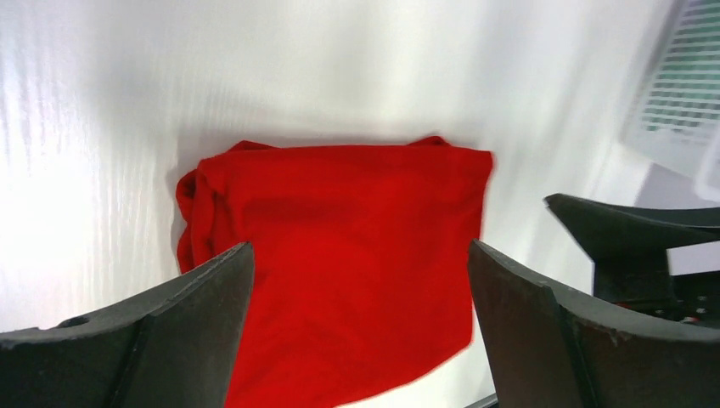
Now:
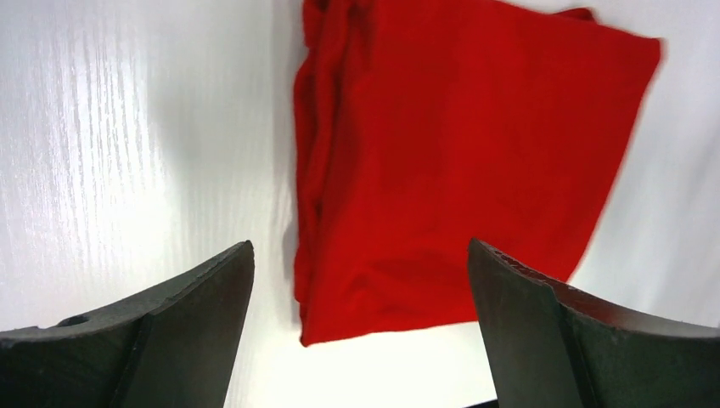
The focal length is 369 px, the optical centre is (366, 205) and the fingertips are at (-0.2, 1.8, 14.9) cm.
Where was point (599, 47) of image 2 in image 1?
[445, 165]
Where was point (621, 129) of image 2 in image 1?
[468, 222]
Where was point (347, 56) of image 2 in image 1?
[215, 229]
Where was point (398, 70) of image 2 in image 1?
[268, 228]
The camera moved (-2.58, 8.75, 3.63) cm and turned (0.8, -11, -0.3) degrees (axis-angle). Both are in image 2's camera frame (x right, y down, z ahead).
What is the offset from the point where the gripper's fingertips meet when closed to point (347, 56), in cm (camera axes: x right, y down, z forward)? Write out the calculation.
Same point in image 1: (215, 229)
Lens distortion: small
Without the rotation = (215, 229) rotated by (-0.8, 11, 0.3) degrees = (292, 232)
Parallax in y = 232 - 56 = 176 px
Pixels from centre = 232 - 205 = 27 px
Depth = (focal length × move down - pixels from centre × move ahead) / parallax = (369 × 8.75 - 27 × 3.63) / 176 = (3228.75 - 98.01) / 176 = 3130.74 / 176 = 17.8 cm
Right of the camera = (x - centre x) × depth / focal length = (347 - 366) × 17.8 / 369 = -0.9 cm
Down from the camera = (y - centre y) × depth / focal length = (56 - 205) × 17.8 / 369 = -7.2 cm
Offset = (right, down, depth) - fingertips = (-0.9, -7.2, 17.8) - (-0.2, 1.8, 14.9) = (-0.7, -9.0, 2.9) cm
Between the fingers? no
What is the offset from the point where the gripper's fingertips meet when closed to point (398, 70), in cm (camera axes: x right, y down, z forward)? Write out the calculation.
Same point in image 1: (268, 228)
Lens distortion: small
Without the rotation = (268, 228) rotated by (-0.8, 11, 0.3) degrees = (341, 232)
Parallax in y = 232 - 70 = 162 px
Pixels from centre = 232 - 205 = 27 px
Depth = (focal length × move down - pixels from centre × move ahead) / parallax = (369 × 8.75 - 27 × 3.63) / 162 = (3228.75 - 98.01) / 162 = 3130.74 / 162 = 19.3 cm
Right of the camera = (x - centre x) × depth / focal length = (398 - 366) × 19.3 / 369 = 1.7 cm
Down from the camera = (y - centre y) × depth / focal length = (70 - 205) × 19.3 / 369 = -7.1 cm
Offset = (right, down, depth) - fingertips = (1.7, -7.1, 19.3) - (-0.2, 1.8, 14.9) = (1.9, -8.9, 4.4) cm
Between the fingers? no
